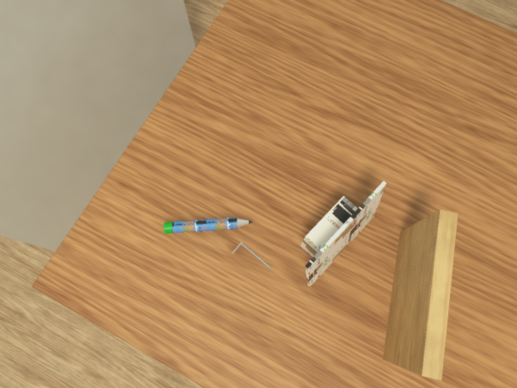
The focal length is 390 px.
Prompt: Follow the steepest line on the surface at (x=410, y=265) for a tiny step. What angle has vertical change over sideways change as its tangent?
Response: 90°

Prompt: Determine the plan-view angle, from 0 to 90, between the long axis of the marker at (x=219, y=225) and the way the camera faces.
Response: 89°

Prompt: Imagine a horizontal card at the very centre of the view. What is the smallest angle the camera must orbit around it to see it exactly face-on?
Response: 17°

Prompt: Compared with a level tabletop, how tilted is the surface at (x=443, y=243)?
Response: 0°

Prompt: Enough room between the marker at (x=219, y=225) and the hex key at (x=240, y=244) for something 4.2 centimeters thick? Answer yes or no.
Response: No

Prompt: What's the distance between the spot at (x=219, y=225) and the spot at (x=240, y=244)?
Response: 4.6 centimeters

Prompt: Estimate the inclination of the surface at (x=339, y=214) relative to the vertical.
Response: 90°

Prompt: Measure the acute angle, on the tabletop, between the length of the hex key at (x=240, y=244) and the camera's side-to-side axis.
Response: 41°

